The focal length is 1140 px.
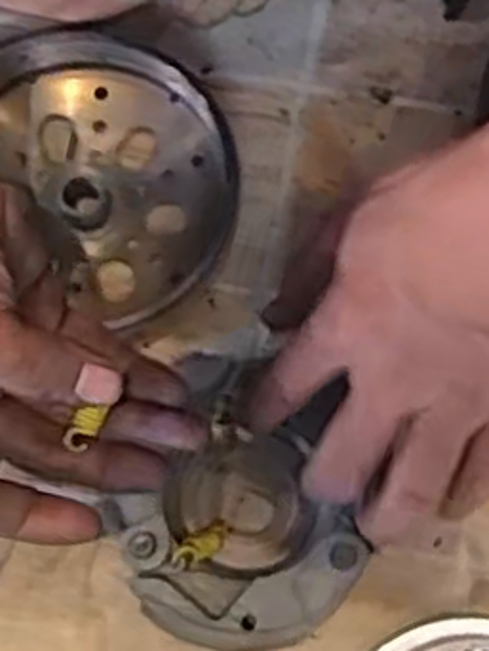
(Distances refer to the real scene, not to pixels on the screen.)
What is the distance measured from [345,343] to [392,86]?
0.178m

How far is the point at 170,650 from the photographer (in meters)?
0.472

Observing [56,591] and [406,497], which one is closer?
[406,497]

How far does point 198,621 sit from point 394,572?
0.288 feet

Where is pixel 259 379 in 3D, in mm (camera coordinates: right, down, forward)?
(6, 21, 450)

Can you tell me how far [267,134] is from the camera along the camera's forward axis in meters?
0.530

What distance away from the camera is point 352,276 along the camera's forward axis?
15.67 inches

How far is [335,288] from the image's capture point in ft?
1.315

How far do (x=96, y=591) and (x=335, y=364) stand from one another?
0.153 meters

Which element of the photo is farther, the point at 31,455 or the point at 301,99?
the point at 301,99

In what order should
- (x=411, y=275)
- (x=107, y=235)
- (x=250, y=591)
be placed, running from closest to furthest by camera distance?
(x=411, y=275) < (x=250, y=591) < (x=107, y=235)

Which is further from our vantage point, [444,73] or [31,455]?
[444,73]

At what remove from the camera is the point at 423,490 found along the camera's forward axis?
402mm

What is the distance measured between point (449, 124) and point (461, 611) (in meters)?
0.221

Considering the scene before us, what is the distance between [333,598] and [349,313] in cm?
12.0

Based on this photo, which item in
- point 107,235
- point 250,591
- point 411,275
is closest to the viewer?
point 411,275

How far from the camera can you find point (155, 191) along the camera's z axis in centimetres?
51.5

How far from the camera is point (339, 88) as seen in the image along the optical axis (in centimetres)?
53.1

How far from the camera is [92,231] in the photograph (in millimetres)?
514

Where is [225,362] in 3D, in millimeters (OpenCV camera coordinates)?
(-8, 15, 469)

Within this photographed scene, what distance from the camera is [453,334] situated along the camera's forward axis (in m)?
0.390

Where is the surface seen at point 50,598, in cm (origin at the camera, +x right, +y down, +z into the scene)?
(-8.0, 11.3, 47.6)

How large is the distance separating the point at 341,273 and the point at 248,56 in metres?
0.175
